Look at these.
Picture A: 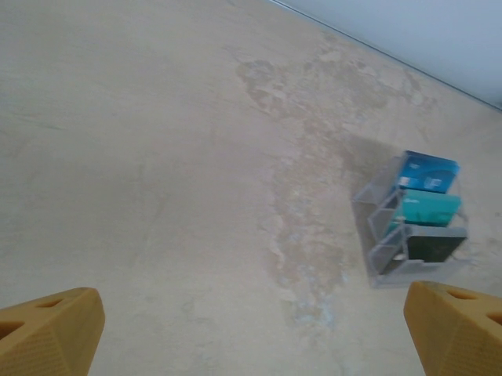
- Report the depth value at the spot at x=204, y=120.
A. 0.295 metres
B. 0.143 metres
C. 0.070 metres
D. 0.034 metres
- A. 0.295 metres
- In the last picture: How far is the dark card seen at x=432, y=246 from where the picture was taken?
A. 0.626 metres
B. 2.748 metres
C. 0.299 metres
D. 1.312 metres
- C. 0.299 metres
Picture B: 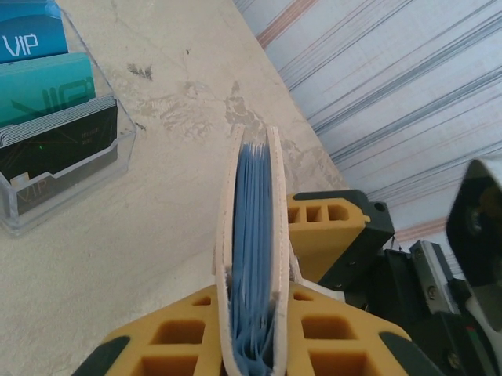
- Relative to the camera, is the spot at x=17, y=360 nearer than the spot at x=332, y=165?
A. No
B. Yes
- B. Yes
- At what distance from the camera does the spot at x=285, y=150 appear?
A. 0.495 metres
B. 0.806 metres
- A. 0.495 metres
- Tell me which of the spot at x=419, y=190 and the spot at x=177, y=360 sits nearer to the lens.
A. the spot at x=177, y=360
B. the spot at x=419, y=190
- A. the spot at x=177, y=360
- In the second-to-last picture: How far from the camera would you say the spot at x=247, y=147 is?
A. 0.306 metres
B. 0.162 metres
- A. 0.306 metres
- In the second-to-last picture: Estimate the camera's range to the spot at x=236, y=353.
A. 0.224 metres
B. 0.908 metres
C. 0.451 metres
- A. 0.224 metres
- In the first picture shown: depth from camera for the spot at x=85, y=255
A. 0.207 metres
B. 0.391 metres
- A. 0.207 metres
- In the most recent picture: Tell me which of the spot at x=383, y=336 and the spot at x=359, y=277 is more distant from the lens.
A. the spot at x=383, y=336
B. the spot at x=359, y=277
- B. the spot at x=359, y=277
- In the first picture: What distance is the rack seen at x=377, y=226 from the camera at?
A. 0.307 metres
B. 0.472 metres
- A. 0.307 metres
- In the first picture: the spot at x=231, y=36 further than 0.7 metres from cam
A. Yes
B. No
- B. No
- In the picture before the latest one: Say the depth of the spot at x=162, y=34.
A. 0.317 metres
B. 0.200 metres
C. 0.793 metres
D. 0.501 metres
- A. 0.317 metres
